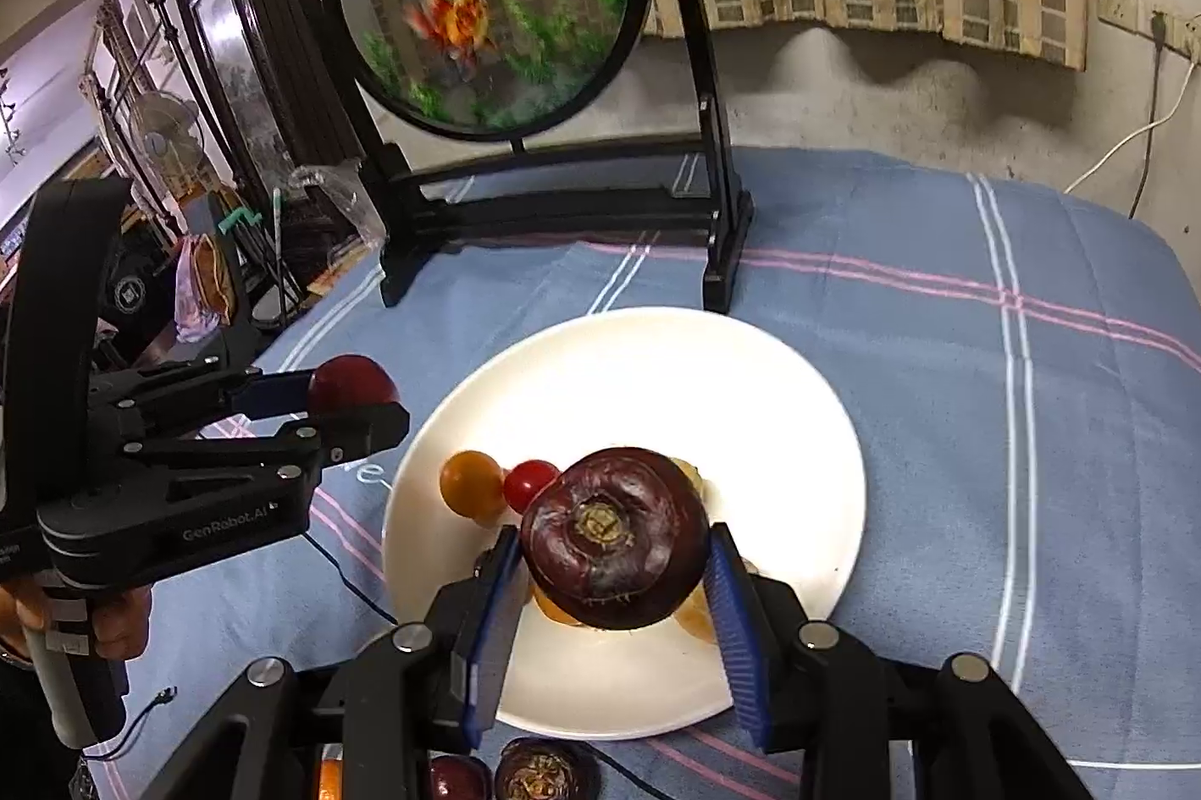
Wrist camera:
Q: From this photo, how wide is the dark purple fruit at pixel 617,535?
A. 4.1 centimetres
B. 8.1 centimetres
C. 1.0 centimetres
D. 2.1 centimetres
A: A
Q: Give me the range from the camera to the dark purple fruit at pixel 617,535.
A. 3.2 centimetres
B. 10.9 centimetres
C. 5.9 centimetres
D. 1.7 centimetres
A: B
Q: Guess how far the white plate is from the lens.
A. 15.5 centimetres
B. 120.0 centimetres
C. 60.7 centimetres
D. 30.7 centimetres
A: D
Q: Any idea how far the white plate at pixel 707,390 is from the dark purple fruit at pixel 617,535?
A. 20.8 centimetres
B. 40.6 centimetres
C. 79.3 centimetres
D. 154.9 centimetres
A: A
